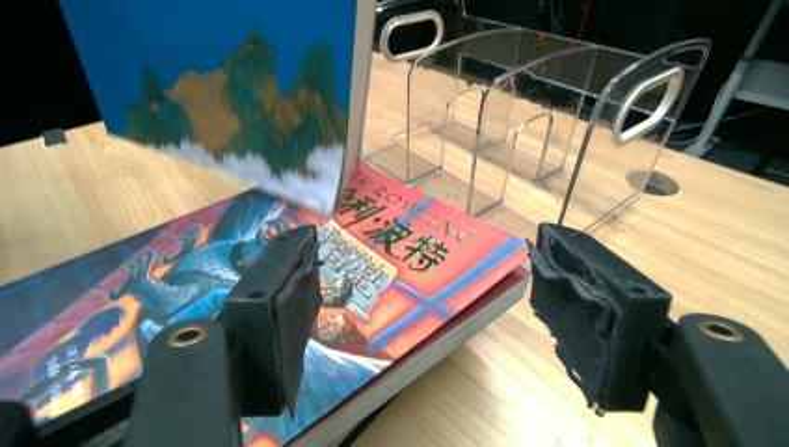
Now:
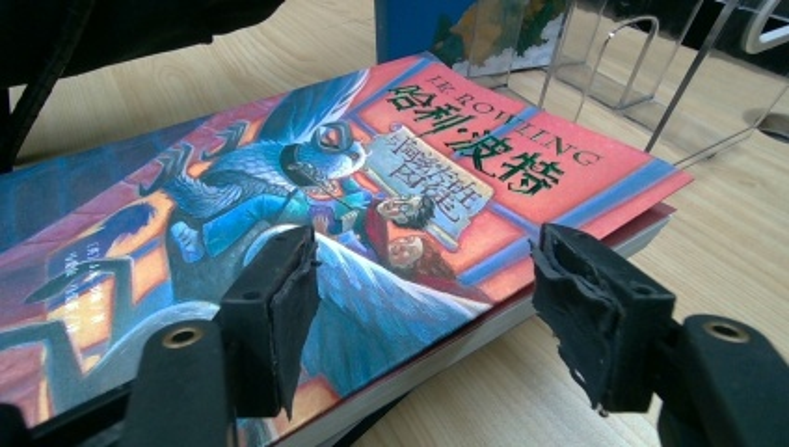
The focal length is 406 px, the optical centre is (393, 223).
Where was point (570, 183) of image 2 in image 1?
[453, 260]
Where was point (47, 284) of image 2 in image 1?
[33, 386]
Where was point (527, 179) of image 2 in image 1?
[423, 259]
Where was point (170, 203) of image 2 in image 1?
[138, 304]
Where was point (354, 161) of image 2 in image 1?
hidden
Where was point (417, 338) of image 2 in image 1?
[338, 392]
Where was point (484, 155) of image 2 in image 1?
[393, 240]
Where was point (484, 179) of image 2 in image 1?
[391, 261]
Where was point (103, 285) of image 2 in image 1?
[83, 382]
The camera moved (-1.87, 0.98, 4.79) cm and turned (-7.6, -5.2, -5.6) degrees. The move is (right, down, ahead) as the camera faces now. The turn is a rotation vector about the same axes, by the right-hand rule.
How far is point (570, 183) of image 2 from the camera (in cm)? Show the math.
In image 1: (453, 260)
Lens distortion: small
Without the rotation = (453, 260) rotated by (7.6, 5.2, 5.6) degrees = (490, 214)
Shift in x = 490 - 570 = -80 px
Pixels from centre = 490 - 393 = 97 px
Depth = (focal length * move right - pixels from centre * move ahead) / shift = (406 * (-1.87) - 97 * 4.79) / (-80) = (-759.22 - 464.63) / (-80) = -1223.85 / (-80) = 15.3 cm
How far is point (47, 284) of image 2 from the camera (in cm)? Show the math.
In image 1: (33, 386)
Lens distortion: small
Without the rotation = (33, 386) rotated by (7.6, 5.2, 5.6) degrees = (95, 287)
Shift in x = 95 - 47 = 48 px
Pixels from centre = 95 - 393 = -298 px
Depth = (focal length * move right - pixels from centre * move ahead) / shift = (406 * (-1.87) - (-298) * 4.79) / 48 = (-759.22 - (-1427.42)) / 48 = 668.2 / 48 = 13.9 cm
